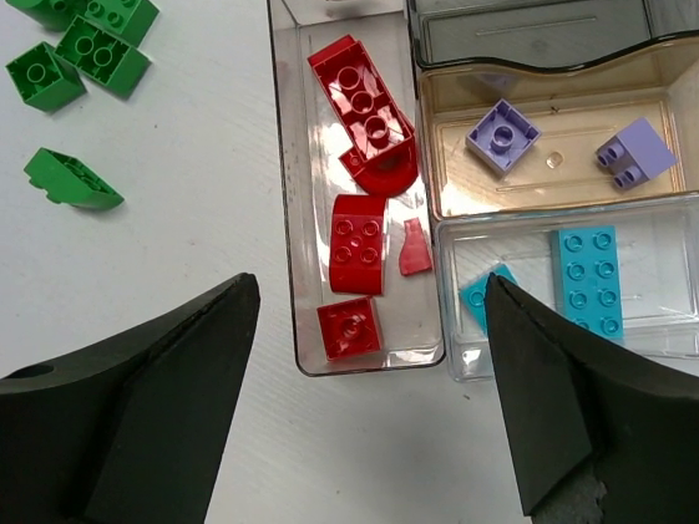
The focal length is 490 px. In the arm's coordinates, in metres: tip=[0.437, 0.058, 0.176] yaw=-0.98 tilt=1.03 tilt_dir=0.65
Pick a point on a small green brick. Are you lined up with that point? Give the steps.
Small green brick: pixel (118, 8)
Spot straight below the gripper: (402, 295)
Gap right in the picture ≈ -0.191 m
Gap up in the picture ≈ 0.188 m
Picture right, in the arm's axes = (cos(yaw), sin(yaw)) = (cos(-0.98), sin(-0.98)) = (0.557, -0.830)
Picture up, in the arm's axes = (-sin(yaw), cos(yaw)) = (0.830, 0.557)
Move = gap right × picture right + gap up × picture up = -0.191 × (0.557, -0.830) + 0.188 × (0.830, 0.557) = (0.050, 0.263) m
Target = tip + move = (0.437, 0.058) + (0.050, 0.263) = (0.487, 0.321) m
Distance to move = √(0.050² + 0.263²) = 0.268 m
Lined up (within 0.02 m)? 0.268 ≥ 0.02, so no
